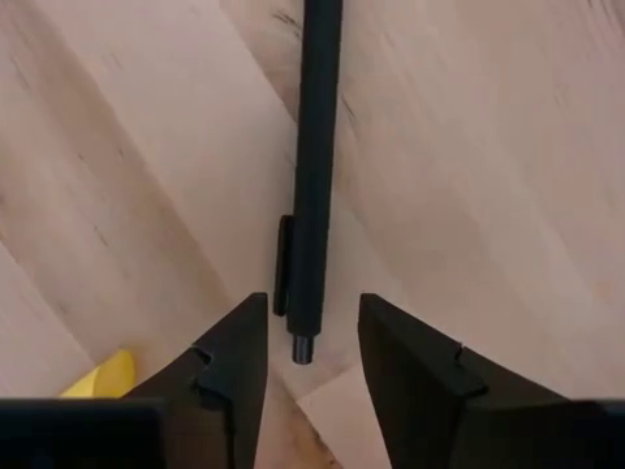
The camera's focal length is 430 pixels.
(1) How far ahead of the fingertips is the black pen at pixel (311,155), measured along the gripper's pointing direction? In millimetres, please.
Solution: 18 millimetres.
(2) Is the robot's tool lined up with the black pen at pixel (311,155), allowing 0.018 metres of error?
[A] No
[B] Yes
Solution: A
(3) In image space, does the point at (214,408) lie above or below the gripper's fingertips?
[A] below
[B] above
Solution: A
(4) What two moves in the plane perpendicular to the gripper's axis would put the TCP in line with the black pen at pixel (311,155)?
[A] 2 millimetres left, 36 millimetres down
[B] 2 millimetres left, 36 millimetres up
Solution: B
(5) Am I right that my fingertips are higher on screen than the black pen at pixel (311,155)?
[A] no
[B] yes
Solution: A
